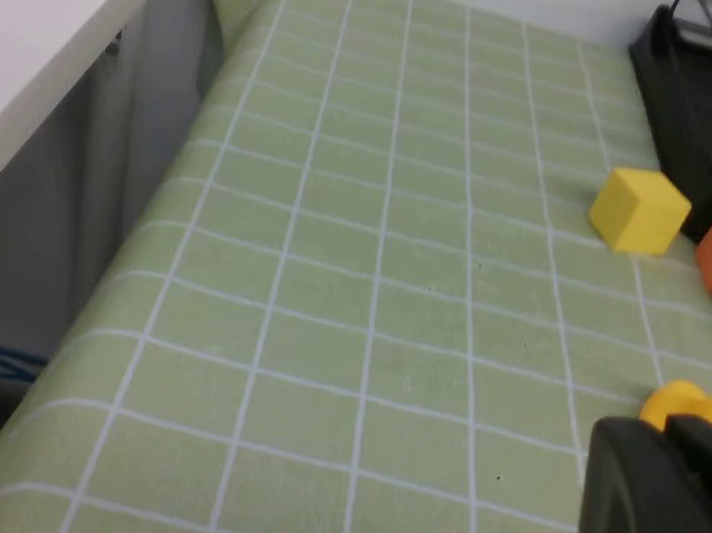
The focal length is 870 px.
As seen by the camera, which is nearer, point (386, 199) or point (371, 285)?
point (371, 285)

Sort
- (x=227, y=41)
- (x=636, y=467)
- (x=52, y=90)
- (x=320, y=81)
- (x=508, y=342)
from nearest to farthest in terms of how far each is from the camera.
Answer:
(x=636, y=467) < (x=508, y=342) < (x=52, y=90) < (x=320, y=81) < (x=227, y=41)

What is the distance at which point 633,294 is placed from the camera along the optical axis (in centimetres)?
50.5

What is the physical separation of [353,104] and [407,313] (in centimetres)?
21.2

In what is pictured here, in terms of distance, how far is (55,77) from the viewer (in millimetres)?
520

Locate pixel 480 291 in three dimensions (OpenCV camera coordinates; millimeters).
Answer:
(67, 14, 474)

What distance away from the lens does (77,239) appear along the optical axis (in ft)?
3.182

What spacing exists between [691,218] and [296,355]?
29.5cm

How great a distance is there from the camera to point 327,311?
0.432m

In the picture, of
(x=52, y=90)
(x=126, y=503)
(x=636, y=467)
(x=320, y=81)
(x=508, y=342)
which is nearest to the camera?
(x=636, y=467)

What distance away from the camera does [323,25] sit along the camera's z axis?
0.693 meters

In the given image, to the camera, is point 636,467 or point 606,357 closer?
point 636,467

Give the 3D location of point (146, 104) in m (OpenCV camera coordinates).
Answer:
(-0.216, -0.167, 0.889)

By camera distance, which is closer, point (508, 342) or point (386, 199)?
point (508, 342)

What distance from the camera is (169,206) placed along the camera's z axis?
46.7cm

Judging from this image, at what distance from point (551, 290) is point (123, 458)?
10.16 inches

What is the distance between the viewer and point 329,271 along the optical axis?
45.6cm

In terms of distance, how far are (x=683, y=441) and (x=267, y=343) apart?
0.312 m

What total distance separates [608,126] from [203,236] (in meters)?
0.362

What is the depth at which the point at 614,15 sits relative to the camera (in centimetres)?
78.7

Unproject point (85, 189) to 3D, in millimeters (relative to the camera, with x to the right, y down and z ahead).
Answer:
(-283, -81, 903)

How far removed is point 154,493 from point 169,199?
0.190 metres

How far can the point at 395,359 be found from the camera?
41.8 cm
